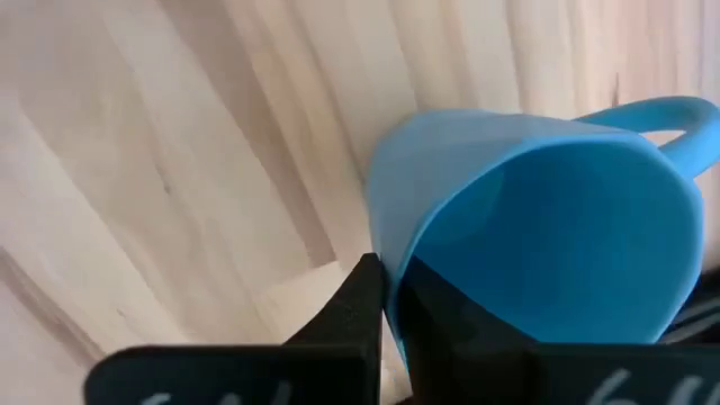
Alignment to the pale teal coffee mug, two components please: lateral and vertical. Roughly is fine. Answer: right 6 centimeters and up 1 centimeter
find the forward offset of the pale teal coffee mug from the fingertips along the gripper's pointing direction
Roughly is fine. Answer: 4 centimeters
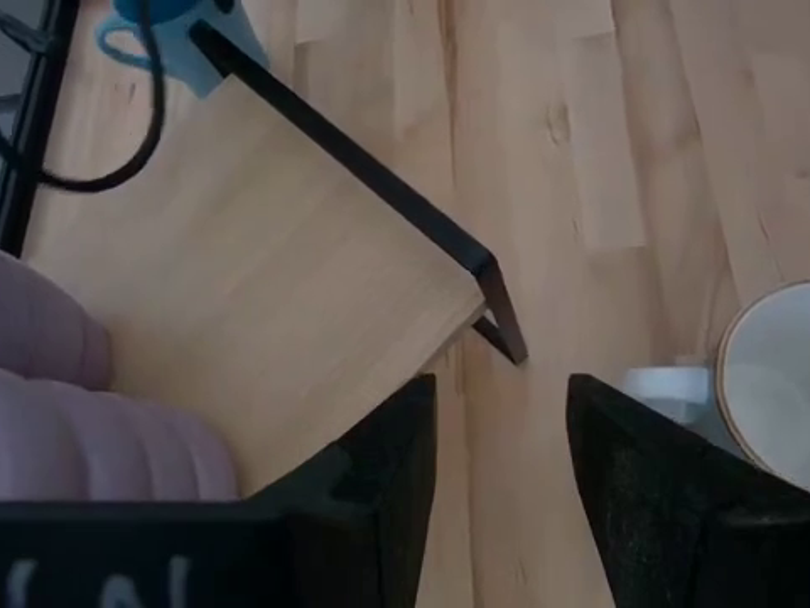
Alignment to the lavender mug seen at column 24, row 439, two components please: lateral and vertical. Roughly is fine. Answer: left 12 centimeters and down 2 centimeters
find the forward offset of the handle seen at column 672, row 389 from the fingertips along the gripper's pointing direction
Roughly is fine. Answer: 13 centimeters
